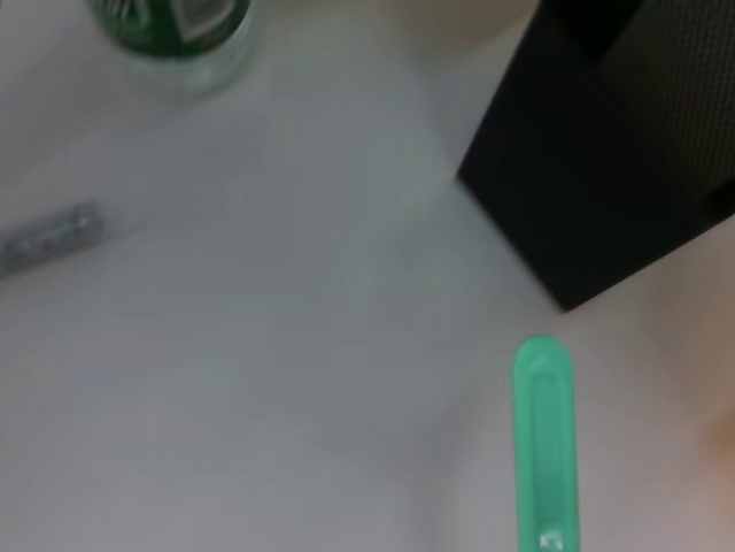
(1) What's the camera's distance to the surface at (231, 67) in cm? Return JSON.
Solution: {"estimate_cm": 28.4}
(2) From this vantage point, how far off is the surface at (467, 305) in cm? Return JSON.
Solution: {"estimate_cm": 27.5}
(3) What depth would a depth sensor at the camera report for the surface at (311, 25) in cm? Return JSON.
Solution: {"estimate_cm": 29.8}
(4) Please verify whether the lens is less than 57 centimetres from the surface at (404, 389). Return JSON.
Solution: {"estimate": true}
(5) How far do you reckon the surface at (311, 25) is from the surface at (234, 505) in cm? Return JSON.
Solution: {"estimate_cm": 19.6}
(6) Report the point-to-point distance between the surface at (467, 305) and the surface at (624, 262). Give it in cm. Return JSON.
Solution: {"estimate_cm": 7.1}
